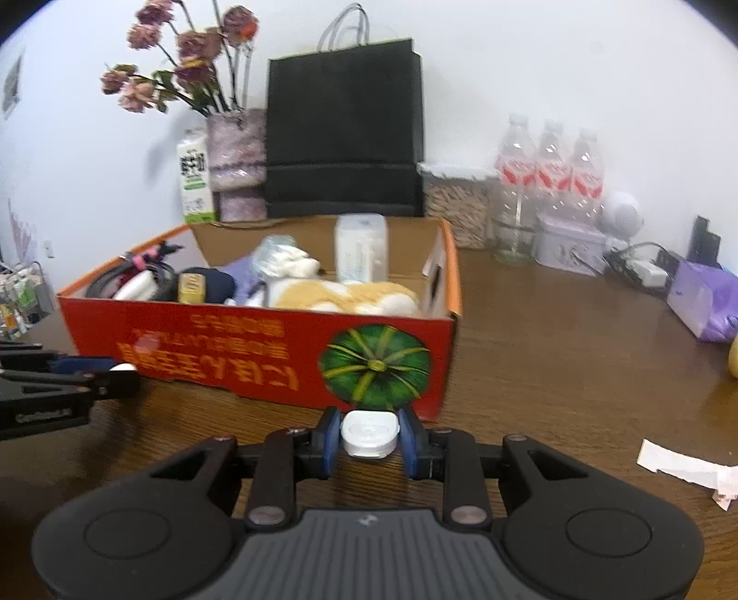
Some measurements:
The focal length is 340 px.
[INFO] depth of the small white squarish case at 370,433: 12.2 cm
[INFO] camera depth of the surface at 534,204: 44.8 cm
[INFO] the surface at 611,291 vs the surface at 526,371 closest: the surface at 526,371
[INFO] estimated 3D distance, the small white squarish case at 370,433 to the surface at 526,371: 16.7 cm
